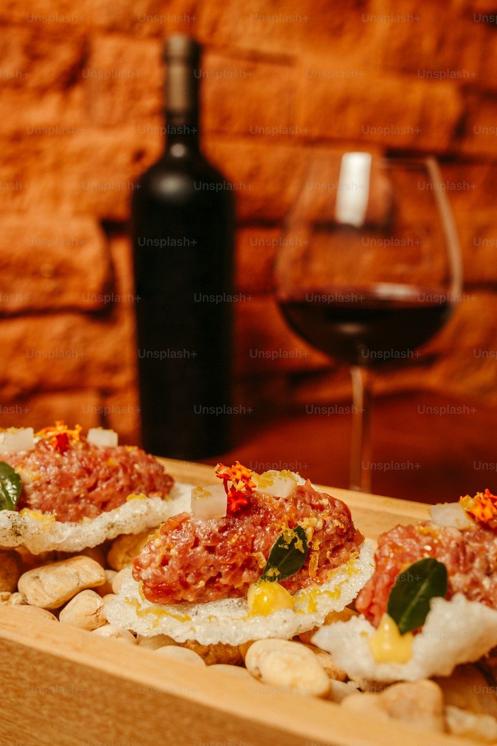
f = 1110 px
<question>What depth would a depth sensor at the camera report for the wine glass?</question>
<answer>662 mm</answer>
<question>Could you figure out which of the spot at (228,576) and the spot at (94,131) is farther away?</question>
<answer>The spot at (94,131)</answer>
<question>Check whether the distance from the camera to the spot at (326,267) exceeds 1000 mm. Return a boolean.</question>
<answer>False</answer>
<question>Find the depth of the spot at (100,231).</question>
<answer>735 mm</answer>
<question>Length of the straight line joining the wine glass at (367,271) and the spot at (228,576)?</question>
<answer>280 mm</answer>
